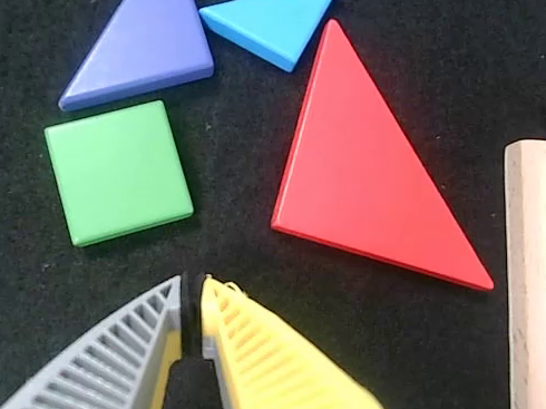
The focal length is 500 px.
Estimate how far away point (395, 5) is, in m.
0.181
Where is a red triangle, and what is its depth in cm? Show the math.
Position in the image: (360, 182)
Endpoints: (282, 231), (415, 151)
Size in pixels = √((415 − 282)² + (231 − 151)²) = 155 px
Actual size ≈ 5.2 cm
Distance = focal length × actual size / size in pixels = 500 × 5.2 / 155 = 16.8 cm
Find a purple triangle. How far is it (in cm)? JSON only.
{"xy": [149, 42], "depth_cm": 16.4}
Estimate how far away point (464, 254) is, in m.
0.160
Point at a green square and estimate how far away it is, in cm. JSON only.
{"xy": [119, 173], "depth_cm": 15.7}
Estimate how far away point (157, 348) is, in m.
0.107
